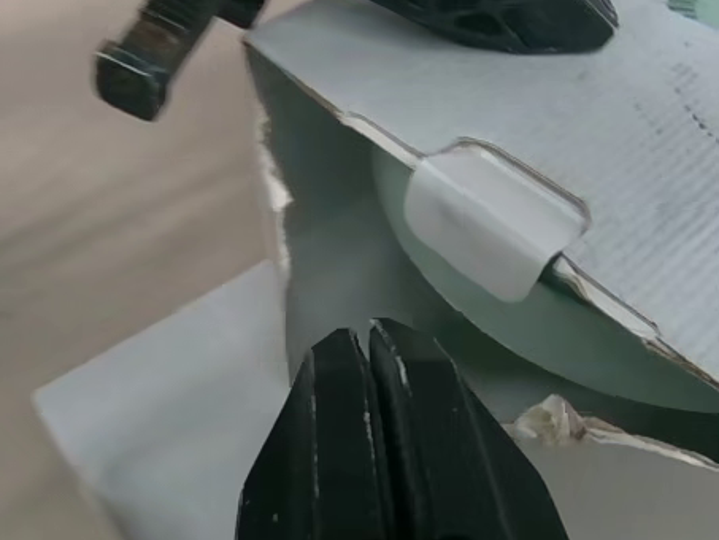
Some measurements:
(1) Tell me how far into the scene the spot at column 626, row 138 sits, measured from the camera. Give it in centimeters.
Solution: Estimated at 13.0 centimeters.
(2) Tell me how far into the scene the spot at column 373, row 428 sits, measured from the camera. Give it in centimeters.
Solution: Estimated at 7.0 centimeters.
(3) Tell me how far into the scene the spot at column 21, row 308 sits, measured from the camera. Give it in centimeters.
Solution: Estimated at 19.7 centimeters.
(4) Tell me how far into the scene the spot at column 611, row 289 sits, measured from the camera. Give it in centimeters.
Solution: Estimated at 10.7 centimeters.
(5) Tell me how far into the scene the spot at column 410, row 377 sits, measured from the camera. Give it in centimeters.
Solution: Estimated at 7.7 centimeters.
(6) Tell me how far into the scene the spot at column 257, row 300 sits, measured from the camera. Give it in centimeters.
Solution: Estimated at 20.3 centimeters.
